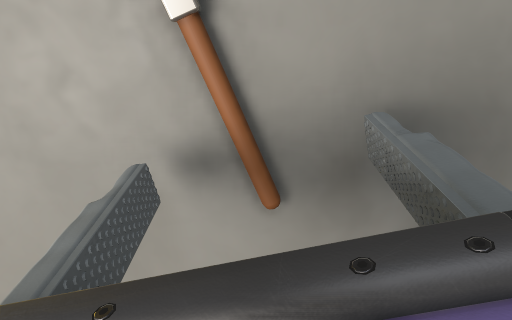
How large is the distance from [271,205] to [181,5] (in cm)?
12.0

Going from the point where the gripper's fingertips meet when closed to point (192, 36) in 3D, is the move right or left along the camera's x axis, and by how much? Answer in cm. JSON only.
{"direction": "left", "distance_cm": 3.2}

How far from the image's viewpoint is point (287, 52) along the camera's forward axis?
19.6 centimetres

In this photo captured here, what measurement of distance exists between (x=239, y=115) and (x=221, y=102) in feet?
0.040

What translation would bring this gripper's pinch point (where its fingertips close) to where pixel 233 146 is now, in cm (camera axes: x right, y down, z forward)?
(-1.4, -0.8, 3.2)

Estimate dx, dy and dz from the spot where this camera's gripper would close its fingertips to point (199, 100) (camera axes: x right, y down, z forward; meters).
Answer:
(-0.033, -0.034, 0.021)

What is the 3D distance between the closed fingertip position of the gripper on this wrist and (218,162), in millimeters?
43

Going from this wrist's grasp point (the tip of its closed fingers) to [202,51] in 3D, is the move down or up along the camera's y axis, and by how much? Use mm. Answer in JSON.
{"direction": "up", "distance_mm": 55}

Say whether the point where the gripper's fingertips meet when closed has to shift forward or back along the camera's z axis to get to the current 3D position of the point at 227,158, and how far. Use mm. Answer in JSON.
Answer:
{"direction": "forward", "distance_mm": 35}

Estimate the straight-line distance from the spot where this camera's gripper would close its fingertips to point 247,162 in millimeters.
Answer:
23

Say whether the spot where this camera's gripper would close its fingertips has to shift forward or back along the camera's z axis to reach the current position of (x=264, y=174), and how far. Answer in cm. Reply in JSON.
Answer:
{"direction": "forward", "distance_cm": 2.6}

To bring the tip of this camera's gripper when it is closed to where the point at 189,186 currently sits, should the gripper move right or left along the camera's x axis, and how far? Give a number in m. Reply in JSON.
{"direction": "left", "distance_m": 0.042}

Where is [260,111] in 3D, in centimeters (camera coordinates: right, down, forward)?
(0.3, -2.8, 20.9)

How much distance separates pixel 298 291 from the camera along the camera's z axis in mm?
64

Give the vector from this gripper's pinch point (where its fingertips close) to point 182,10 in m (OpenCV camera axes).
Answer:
(-0.036, -0.072, -0.012)

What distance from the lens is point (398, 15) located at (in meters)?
0.188

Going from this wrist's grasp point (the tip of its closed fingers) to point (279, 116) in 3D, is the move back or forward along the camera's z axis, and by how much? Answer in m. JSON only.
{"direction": "forward", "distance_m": 0.024}

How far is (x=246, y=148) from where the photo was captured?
0.204m

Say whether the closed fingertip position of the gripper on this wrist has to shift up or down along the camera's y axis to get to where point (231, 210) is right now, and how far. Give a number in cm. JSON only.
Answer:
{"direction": "down", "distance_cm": 3.2}
